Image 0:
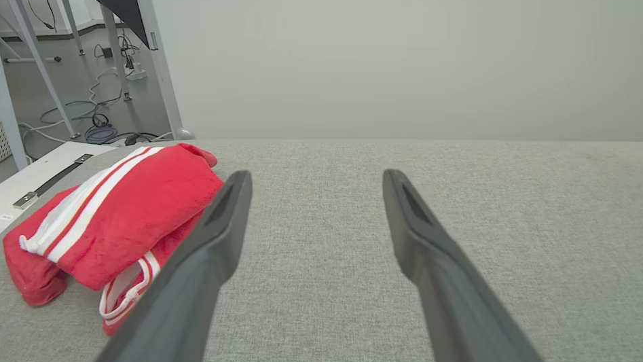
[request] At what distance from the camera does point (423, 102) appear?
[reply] 67 cm
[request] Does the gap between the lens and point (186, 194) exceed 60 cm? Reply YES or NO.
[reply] NO
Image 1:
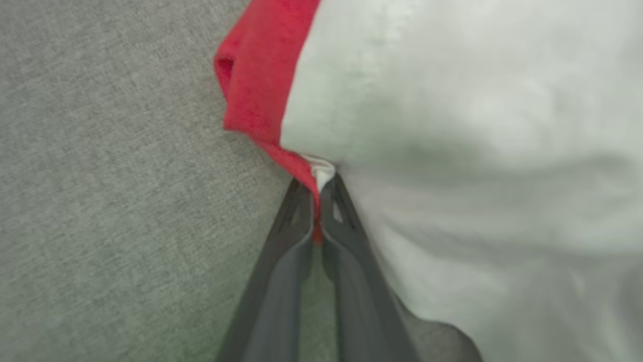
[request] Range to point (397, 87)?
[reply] 7 cm
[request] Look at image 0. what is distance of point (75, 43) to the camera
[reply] 223 cm
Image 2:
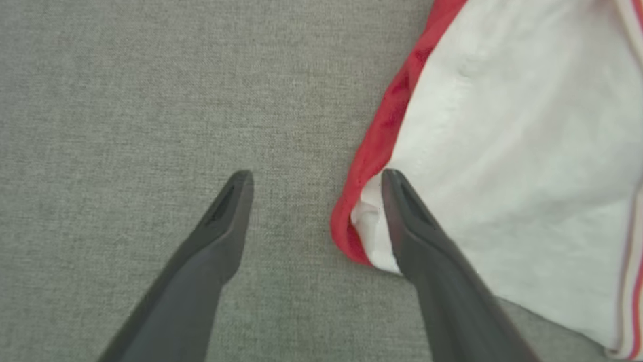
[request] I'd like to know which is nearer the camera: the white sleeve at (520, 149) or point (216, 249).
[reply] point (216, 249)
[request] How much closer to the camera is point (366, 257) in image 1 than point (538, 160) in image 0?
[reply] 34 cm
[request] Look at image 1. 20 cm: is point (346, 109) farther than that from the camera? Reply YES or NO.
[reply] NO
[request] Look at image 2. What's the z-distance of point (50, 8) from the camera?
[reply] 16 cm
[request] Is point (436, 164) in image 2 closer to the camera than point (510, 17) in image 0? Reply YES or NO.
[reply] YES
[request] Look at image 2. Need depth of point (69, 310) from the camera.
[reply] 13 cm
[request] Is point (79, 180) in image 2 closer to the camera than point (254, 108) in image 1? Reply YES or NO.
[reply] NO
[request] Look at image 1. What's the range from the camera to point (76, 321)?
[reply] 9 cm
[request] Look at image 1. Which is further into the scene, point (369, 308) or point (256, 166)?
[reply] point (256, 166)
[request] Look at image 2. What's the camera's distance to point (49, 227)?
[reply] 13 cm
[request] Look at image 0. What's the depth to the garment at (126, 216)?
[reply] 23 cm
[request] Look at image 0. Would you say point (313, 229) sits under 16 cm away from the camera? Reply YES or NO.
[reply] NO
